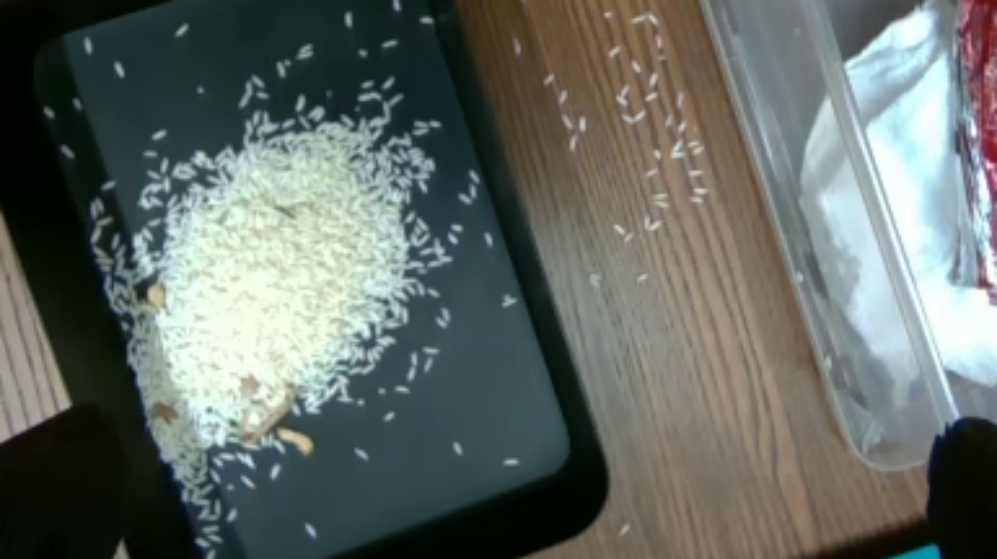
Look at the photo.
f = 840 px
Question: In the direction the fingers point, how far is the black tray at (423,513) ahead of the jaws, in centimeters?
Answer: Approx. 19.1 centimeters.

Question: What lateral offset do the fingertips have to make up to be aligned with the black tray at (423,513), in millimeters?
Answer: Something like 49 millimeters left.

